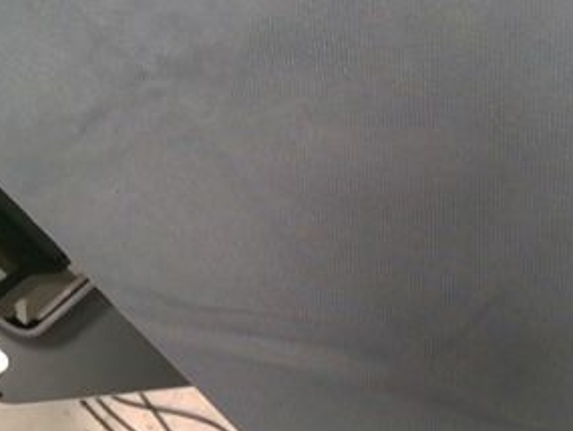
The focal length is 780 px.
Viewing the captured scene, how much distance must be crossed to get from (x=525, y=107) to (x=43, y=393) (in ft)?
2.959

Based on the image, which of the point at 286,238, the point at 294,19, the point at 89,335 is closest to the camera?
the point at 294,19

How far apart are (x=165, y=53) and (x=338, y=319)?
91mm

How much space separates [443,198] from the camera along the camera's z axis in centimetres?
21.8

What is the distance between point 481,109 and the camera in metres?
0.208

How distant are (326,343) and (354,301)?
0.057ft

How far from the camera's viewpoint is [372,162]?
0.218m

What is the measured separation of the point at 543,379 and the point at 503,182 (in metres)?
0.064

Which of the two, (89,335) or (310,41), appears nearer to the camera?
(310,41)

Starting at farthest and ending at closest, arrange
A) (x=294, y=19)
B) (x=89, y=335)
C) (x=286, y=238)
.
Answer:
(x=89, y=335) > (x=286, y=238) > (x=294, y=19)

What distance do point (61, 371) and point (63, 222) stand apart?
0.770 m

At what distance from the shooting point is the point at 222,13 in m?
0.212

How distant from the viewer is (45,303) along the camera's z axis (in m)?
0.921

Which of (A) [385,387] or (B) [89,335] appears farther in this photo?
(B) [89,335]

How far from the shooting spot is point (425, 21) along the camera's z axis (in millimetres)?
204

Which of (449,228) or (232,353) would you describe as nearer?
(449,228)

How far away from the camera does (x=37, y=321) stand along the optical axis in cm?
93.3

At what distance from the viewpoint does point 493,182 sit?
21.4 cm

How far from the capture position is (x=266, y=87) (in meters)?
0.217

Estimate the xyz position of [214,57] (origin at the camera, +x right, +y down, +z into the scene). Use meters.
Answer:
(-0.019, -0.042, 0.217)

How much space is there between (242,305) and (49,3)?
0.100 metres

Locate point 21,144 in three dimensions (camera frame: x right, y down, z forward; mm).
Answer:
(-77, -20, 235)

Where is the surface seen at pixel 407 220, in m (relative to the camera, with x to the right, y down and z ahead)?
(0.035, 0.002, 0.222)
